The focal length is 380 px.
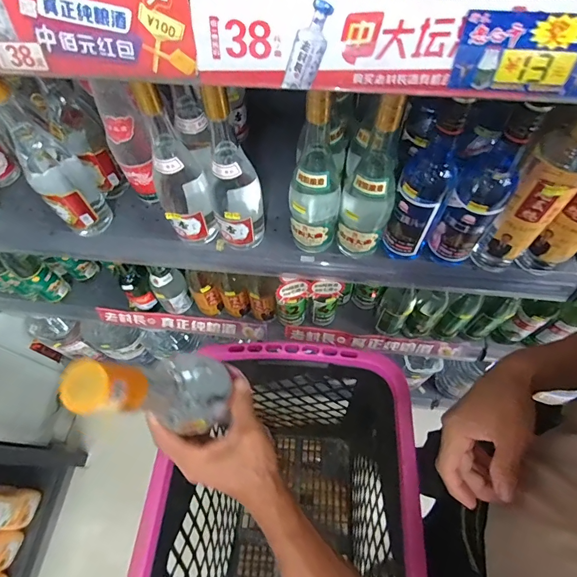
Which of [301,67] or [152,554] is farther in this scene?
[152,554]

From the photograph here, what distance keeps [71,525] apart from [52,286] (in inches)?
30.18

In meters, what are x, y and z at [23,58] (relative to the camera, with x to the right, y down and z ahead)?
(-0.226, -0.196, 0.324)

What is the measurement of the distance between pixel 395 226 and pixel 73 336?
3.132 feet

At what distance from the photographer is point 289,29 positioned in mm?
290

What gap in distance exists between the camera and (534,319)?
747 mm

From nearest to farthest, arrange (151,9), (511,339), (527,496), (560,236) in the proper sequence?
(151,9), (527,496), (560,236), (511,339)

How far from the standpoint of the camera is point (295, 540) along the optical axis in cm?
33.2

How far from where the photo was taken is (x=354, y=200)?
20.86 inches

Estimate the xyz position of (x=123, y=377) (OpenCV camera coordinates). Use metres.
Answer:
(-0.099, 0.053, 0.228)

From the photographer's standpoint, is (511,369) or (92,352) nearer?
(511,369)

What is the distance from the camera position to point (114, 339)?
3.546 feet

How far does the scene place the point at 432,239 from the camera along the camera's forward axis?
559 mm

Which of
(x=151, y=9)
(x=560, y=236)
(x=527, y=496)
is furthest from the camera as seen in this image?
(x=560, y=236)

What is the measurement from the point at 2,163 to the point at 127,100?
0.32 m

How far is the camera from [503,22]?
0.887 feet

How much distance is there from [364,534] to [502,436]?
483 mm

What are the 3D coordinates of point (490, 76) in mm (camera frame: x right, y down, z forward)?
(157, -164, 295)

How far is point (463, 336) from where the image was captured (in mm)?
834

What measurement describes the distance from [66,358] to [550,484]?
1295mm

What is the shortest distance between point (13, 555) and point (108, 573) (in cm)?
28.0

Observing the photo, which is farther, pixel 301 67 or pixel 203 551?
pixel 203 551

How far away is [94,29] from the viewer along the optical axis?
30.3cm
